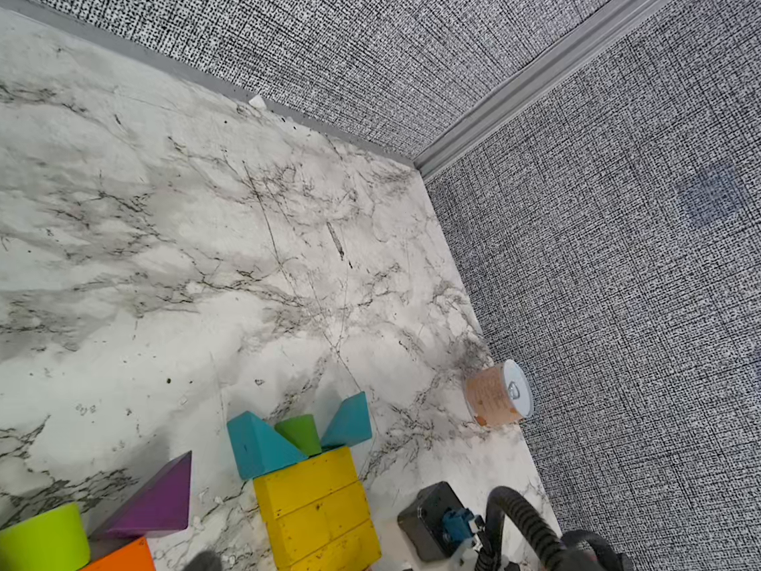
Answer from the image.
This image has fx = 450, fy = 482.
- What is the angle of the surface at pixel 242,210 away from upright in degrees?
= 90
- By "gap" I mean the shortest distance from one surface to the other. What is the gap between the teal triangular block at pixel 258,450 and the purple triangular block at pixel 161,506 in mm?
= 47
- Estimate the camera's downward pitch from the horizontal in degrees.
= 32
